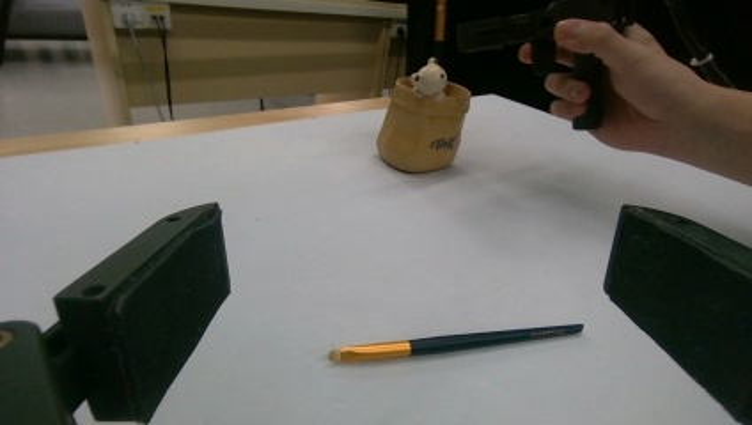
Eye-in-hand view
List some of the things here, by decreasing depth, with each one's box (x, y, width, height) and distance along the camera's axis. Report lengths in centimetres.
- beige desk: [82, 0, 324, 126], 148.1 cm
- tan fabric bag: [376, 78, 96, 94], 36.0 cm
- small white plush toy: [410, 57, 37, 44], 32.9 cm

